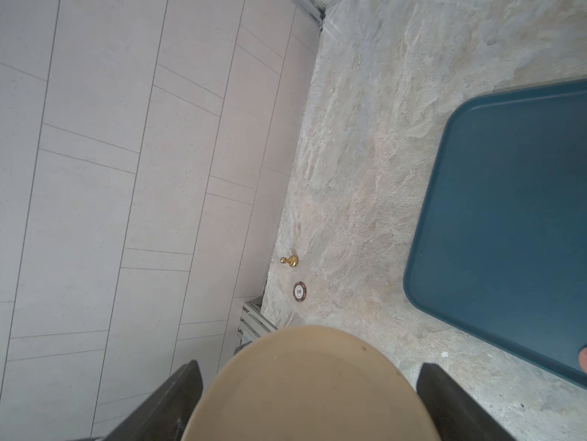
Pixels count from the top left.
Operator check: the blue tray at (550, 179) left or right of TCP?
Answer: Right
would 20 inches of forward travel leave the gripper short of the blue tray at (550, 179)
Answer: Nope
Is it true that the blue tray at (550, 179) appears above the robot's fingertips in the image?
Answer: Yep
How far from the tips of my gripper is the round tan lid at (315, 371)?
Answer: 0.012 metres
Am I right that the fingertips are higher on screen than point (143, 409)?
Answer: Yep
